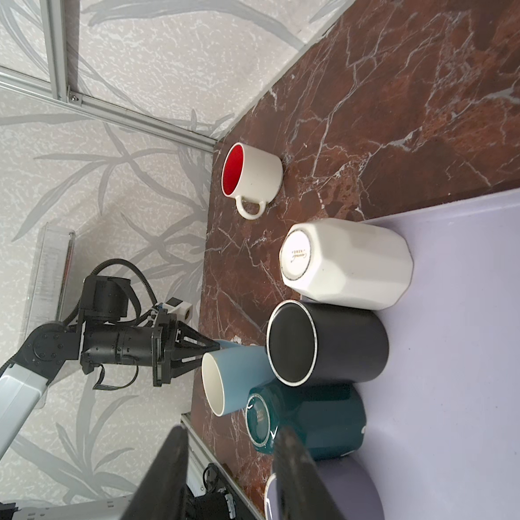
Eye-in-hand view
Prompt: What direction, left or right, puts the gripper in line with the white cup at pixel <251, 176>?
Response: The white cup at pixel <251, 176>? right.

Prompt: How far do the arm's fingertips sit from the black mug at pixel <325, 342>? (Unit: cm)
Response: Roughly 19.7 cm.

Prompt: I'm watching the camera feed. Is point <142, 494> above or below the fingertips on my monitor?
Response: In the camera image, point <142, 494> is below the fingertips.

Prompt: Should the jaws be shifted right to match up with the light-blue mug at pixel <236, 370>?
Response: Yes.

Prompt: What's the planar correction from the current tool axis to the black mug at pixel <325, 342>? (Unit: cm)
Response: Go 9.1 cm right and 9.0 cm down.

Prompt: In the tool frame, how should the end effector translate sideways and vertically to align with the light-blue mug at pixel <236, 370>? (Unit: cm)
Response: Move 1.6 cm right and 20.7 cm down.

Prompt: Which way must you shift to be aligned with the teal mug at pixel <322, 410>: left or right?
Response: Confirmed: right.

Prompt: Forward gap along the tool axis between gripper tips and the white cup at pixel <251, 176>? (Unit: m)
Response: Roughly 0.436 m ahead of the tips.

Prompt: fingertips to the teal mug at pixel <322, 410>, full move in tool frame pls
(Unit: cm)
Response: Shift 10.1 cm right, 17.4 cm down and 15.0 cm forward.

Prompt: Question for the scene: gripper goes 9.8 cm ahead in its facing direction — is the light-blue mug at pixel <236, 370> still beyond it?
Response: Yes.

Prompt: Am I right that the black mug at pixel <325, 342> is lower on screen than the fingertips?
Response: No.

